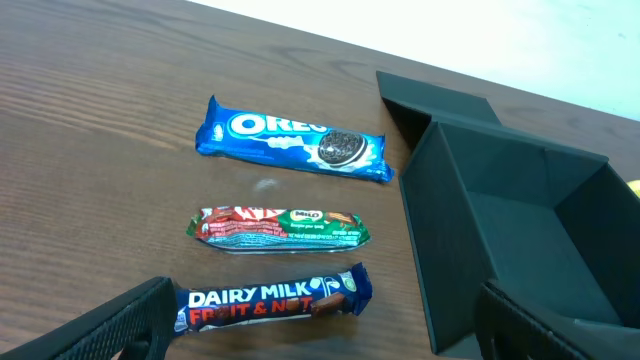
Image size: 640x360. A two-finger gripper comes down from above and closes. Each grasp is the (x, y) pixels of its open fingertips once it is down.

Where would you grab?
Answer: [[269, 271], [292, 207]]

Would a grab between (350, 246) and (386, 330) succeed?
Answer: No

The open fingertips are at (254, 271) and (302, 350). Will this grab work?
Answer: Yes

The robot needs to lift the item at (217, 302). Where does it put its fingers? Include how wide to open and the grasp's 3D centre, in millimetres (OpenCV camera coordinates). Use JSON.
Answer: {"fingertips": [[275, 279], [288, 340]], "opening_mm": 43, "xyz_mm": [-27, 86, 218]}

